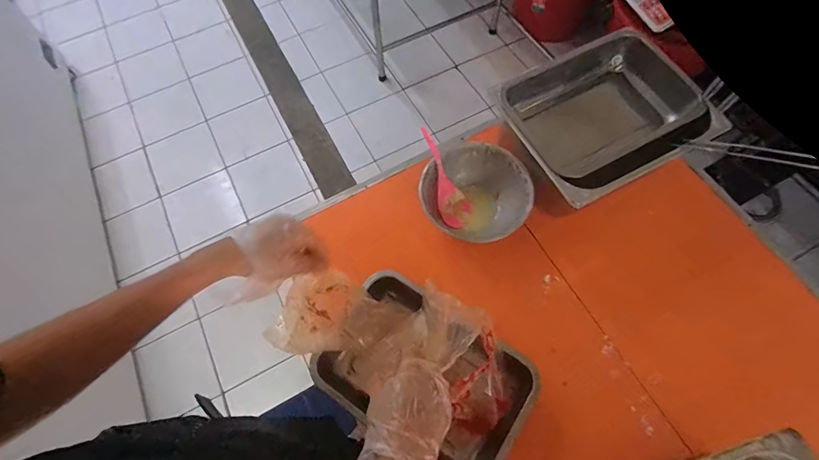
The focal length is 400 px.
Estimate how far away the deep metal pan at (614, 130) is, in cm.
71.0
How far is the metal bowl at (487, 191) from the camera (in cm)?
73.9
